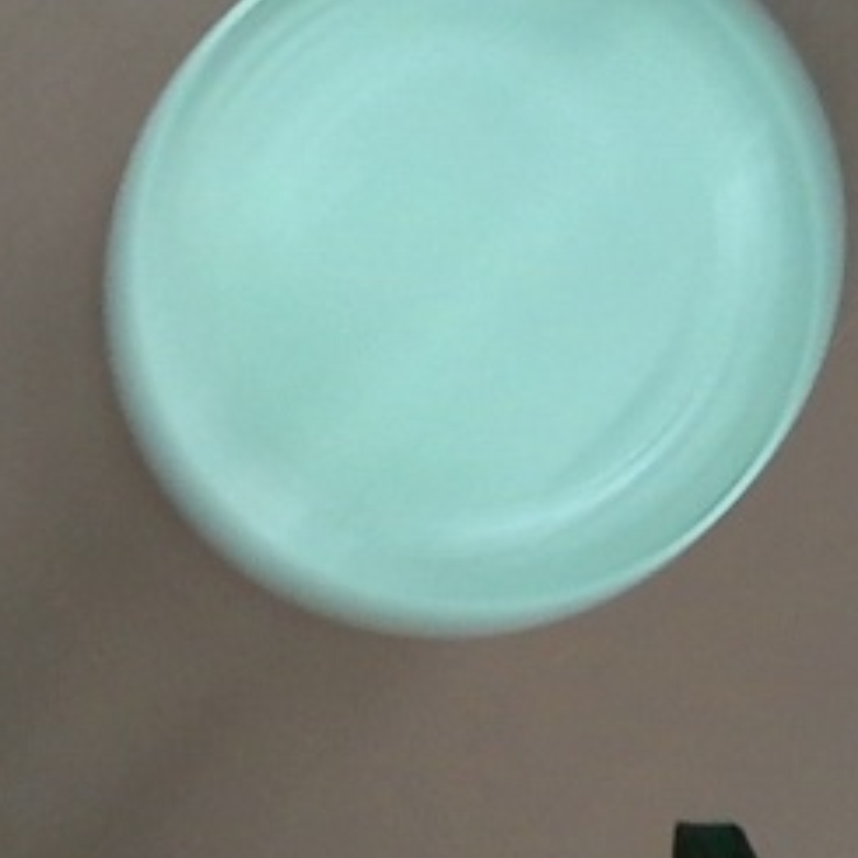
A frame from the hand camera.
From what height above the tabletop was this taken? Approx. 38.3 centimeters
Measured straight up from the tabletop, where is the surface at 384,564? Approx. 1.5 centimeters
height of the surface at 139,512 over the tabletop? Approx. 0.0 centimeters
